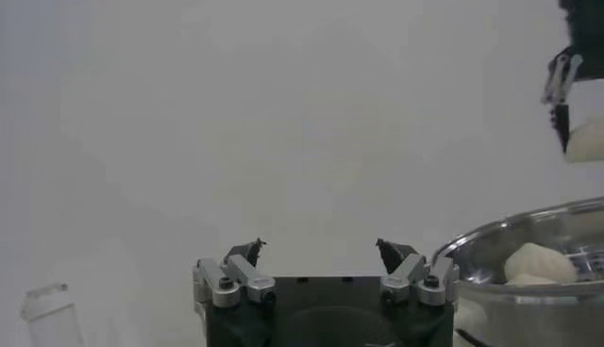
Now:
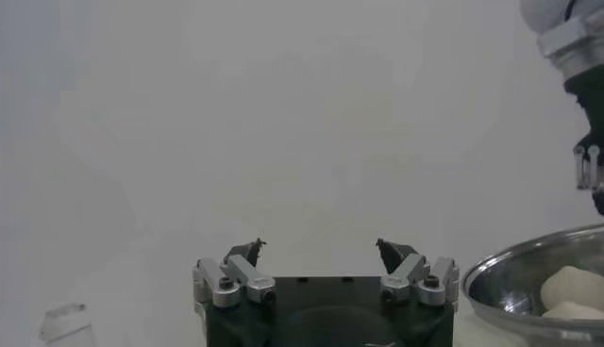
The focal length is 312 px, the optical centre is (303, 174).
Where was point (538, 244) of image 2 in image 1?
[504, 225]
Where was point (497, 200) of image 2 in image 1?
[472, 184]
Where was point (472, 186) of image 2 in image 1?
[448, 170]
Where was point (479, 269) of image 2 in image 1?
[450, 247]
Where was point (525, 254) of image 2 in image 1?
[492, 234]
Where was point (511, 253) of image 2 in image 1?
[479, 233]
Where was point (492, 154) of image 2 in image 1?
[468, 140]
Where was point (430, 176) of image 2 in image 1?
[409, 161]
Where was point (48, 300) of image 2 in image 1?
[28, 281]
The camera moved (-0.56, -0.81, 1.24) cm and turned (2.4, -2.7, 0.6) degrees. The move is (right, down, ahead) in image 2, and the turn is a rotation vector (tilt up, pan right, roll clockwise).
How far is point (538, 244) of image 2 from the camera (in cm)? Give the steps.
Match in image 1: (504, 225)
Lens distortion: small
With the camera's turn undone = (504, 225) rotated by (-2.4, 2.7, -0.6) degrees = (528, 238)
Shift in x = 528 - 538 = -10 px
Pixels from centre = 528 - 303 = 225 px
Depth = (focal length * move right - pixels from centre * move ahead) / shift = (312 * (-0.56) - 225 * 1.24) / (-10) = (-174.72 - 279) / (-10) = -453.72 / (-10) = 45.4 cm
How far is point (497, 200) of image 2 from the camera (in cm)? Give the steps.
Match in image 1: (472, 184)
Lens distortion: small
With the camera's turn undone = (472, 184) rotated by (-2.4, 2.7, -0.6) degrees = (492, 196)
Shift in x = 492 - 497 = -5 px, too small to triangulate
Estimated depth: about 62.3 cm
